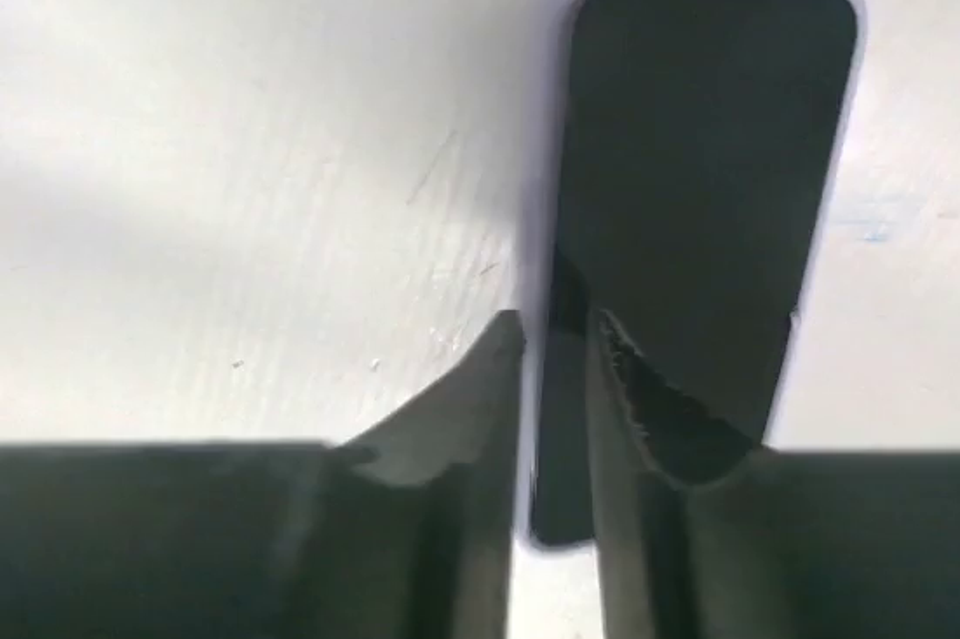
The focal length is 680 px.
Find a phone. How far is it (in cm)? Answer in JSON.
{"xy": [703, 77], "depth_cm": 15.6}
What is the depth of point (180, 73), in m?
0.163
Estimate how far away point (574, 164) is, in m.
0.164
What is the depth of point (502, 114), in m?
0.165
